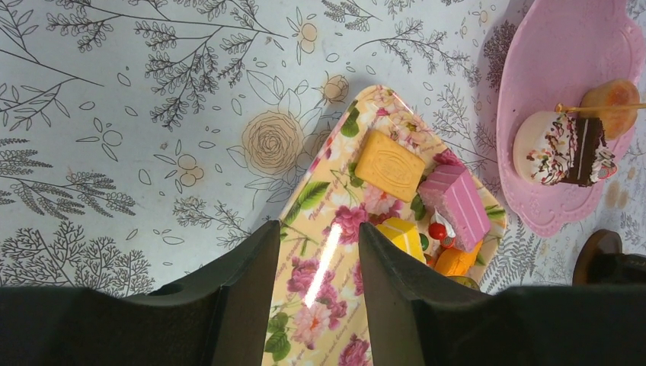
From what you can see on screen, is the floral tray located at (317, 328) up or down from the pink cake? down
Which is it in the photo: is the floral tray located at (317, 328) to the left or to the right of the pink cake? left
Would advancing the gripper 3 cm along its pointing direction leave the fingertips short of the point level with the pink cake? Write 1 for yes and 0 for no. 1
